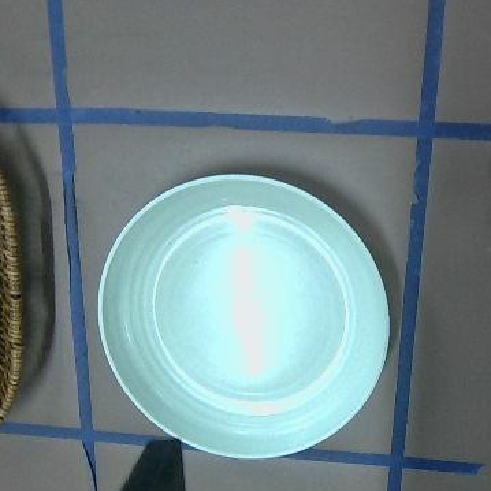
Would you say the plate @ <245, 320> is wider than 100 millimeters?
yes

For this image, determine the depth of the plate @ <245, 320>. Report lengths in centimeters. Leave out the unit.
44.3

